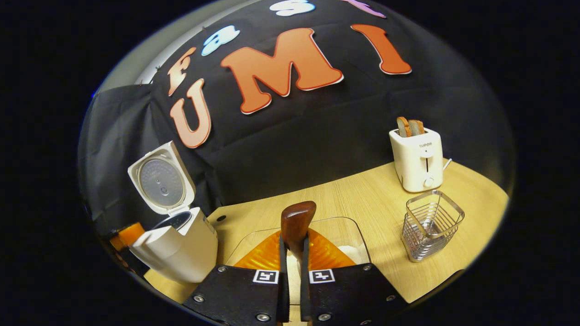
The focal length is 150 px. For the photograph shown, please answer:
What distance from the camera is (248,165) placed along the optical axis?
570 millimetres

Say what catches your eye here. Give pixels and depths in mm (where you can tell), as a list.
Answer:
- wooden spoon (297, 223): 98 mm
- glass rice tray (353, 227)

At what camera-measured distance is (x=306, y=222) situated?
10.0 cm

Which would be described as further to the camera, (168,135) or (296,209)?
(168,135)

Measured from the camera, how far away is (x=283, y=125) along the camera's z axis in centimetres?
48.7

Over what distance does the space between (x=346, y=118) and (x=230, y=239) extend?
0.608 metres

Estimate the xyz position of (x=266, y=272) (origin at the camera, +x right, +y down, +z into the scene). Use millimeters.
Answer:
(-14, 70, 60)

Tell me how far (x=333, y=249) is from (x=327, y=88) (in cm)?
48.1

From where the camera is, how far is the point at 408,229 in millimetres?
176

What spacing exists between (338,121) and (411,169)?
288 mm

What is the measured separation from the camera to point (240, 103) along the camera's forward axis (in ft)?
1.549

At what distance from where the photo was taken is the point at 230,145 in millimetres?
547

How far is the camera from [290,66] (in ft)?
1.290

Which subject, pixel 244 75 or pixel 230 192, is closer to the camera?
pixel 244 75

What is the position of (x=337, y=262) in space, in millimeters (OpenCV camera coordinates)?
(32, 75, 74)

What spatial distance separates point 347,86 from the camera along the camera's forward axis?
39.5 cm

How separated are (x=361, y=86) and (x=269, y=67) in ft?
1.052

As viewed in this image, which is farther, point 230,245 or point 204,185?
point 204,185
